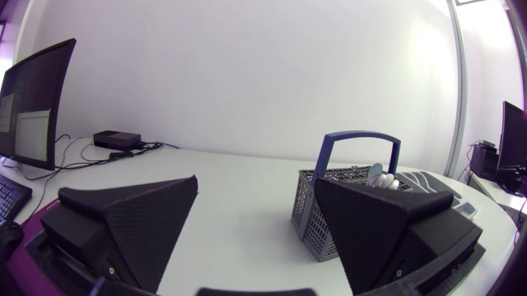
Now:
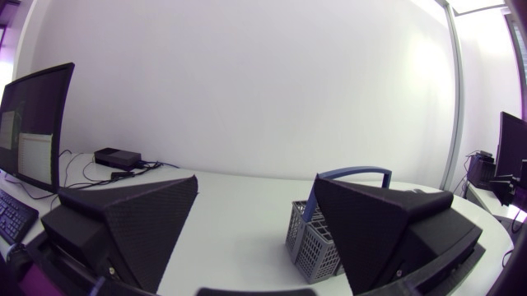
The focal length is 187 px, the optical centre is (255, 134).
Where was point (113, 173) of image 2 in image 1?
[111, 154]
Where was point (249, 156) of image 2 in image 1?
[251, 136]
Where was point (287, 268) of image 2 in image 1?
[294, 244]
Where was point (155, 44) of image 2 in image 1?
[156, 25]
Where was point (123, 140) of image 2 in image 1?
[123, 122]
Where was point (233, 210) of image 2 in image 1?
[235, 186]
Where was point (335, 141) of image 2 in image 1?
[338, 122]
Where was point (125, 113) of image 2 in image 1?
[125, 95]
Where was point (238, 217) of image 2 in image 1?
[240, 193]
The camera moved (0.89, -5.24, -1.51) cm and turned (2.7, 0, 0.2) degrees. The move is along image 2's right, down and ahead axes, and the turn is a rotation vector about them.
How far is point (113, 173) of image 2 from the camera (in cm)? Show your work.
Match in image 1: (111, 154)
Lens distortion: too large to triangulate
Estimated depth ≈ 58.9 cm
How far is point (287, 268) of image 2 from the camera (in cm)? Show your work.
Match in image 1: (294, 244)
Lens distortion: too large to triangulate
Estimated depth ≈ 30.5 cm
